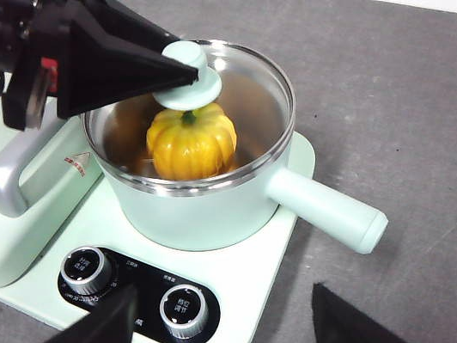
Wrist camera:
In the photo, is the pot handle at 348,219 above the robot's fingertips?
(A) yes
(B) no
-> A
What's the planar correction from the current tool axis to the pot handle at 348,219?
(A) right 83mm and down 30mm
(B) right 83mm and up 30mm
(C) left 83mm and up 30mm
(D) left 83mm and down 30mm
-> A
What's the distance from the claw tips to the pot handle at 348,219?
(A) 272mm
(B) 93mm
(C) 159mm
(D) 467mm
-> C
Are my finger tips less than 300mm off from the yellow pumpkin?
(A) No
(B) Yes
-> B
